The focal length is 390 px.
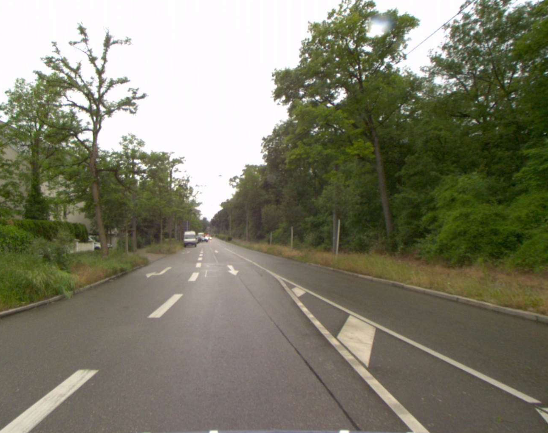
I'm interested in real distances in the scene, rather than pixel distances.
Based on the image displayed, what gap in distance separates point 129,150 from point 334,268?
38.0 feet

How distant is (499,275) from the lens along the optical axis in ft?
50.3

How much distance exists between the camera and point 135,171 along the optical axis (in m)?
17.8

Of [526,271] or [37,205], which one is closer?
[526,271]

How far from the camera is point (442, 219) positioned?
2246cm

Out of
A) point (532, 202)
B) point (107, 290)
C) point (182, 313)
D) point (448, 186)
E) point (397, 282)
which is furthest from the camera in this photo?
point (448, 186)

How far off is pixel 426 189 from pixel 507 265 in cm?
1154

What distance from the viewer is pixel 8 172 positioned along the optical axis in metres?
24.9

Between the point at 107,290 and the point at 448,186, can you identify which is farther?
the point at 448,186

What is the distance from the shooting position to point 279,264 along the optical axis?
2189cm

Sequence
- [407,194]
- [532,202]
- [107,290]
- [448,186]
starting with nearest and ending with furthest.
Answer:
[107,290]
[532,202]
[448,186]
[407,194]

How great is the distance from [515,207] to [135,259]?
17482mm

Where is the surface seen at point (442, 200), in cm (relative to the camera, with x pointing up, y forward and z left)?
(75, 2208, -855)

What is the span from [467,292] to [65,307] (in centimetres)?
1023

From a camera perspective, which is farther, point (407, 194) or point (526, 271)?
point (407, 194)

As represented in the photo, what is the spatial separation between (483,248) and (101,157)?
17.8 m

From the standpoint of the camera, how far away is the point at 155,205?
3880cm

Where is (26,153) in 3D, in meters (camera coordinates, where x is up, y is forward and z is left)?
(5.08, 28.35, 19.82)

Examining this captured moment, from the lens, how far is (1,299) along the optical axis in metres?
7.23

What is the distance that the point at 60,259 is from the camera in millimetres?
11902

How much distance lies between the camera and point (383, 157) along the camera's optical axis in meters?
37.0

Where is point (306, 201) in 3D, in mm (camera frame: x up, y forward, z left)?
(1945, 54462, -3935)

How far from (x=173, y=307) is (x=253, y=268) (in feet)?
32.7
